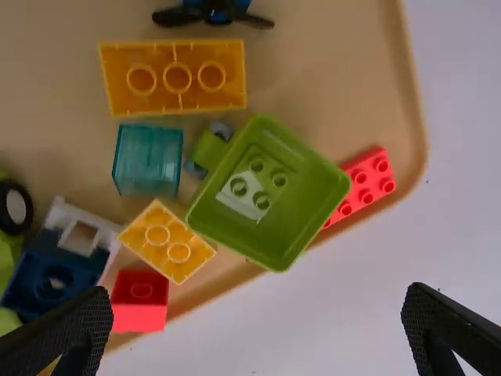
Quick one: gripper-relative move to the green block at (272, 192), all three components (cm)? A rough figure will do.

1 right, then 0 up, then 7 forward

Estimate the distance between the fingertips and the small yellow block at (157, 235). (in cm) A rough figure will do. Leave out the unit.

10

